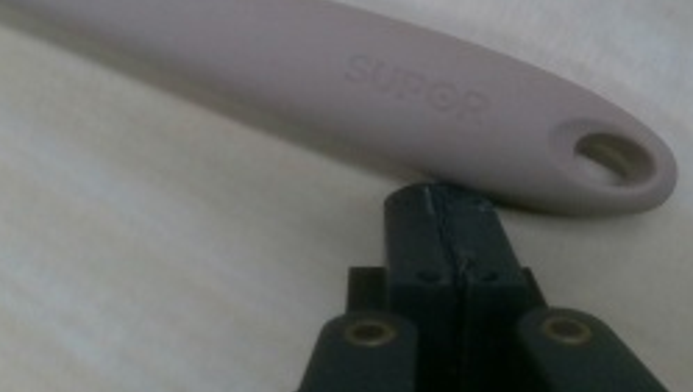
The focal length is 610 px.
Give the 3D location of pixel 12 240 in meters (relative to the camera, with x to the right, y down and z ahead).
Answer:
(-0.069, 0.009, 0.128)

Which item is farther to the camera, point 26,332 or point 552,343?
point 26,332

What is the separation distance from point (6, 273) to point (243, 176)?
0.055 metres

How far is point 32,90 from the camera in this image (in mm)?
126

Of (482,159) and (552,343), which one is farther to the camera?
(482,159)

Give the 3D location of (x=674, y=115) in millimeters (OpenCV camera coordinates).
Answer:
(58, -14, 103)

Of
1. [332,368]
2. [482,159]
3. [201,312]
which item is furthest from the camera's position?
[201,312]

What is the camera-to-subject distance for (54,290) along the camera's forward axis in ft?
0.417

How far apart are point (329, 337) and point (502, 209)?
4.8cm

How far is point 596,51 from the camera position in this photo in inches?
4.15

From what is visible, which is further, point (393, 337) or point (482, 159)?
point (482, 159)

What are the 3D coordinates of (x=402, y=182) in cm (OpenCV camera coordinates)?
(1.1, -0.3, 11.3)

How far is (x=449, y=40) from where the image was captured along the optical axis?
10.0cm

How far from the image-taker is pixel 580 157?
10.0 cm

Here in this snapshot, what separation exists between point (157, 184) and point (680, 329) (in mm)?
102

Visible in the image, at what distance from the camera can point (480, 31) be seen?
0.109 m

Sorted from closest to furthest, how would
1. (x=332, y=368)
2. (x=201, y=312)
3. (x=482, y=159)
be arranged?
(x=332, y=368)
(x=482, y=159)
(x=201, y=312)

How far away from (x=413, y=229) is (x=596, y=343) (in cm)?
2.8

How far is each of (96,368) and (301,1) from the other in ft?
0.276

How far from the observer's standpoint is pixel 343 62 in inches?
3.90

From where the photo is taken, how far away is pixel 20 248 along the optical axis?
5.04 inches

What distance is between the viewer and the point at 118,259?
124mm
